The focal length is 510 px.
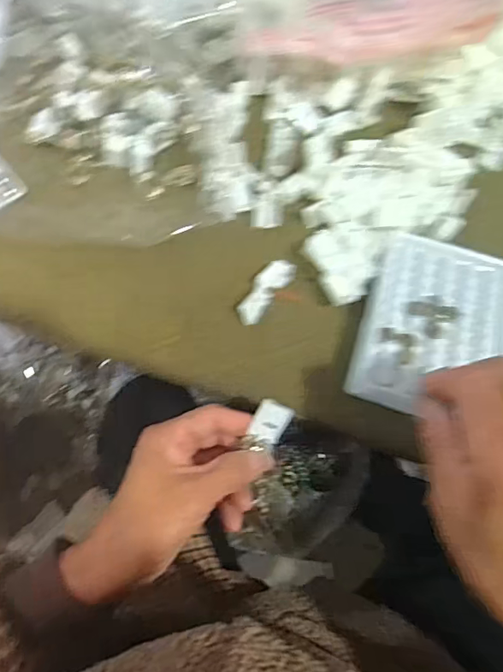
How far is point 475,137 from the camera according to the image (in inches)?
19.51

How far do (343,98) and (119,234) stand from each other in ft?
0.76

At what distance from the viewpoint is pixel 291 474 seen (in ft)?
3.01

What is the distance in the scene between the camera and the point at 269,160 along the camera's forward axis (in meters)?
0.44

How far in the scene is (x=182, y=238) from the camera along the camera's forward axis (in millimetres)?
404

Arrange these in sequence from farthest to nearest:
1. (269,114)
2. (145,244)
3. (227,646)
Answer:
(269,114) → (145,244) → (227,646)

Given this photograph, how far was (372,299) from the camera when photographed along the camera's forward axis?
394 millimetres

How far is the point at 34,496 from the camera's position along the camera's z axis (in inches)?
38.10

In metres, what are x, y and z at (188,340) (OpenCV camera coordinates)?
(-0.051, 0.003, 0.379)

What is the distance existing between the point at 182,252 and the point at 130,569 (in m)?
0.23

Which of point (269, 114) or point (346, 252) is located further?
point (269, 114)

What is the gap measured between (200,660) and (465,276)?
31.6cm

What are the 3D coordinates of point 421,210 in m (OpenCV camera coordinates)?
(0.128, -0.099, 0.429)

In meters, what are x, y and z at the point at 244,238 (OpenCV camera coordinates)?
(-0.010, -0.079, 0.414)

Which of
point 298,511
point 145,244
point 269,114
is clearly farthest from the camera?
point 298,511

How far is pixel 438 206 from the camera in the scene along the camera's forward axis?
0.44 metres

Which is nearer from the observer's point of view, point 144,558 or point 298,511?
point 144,558

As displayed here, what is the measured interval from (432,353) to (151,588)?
296mm

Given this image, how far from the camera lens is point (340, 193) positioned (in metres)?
0.43

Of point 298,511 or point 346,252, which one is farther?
point 298,511

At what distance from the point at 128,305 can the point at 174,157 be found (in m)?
0.13

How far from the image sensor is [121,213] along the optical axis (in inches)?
15.75

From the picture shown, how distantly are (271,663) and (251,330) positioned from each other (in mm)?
214
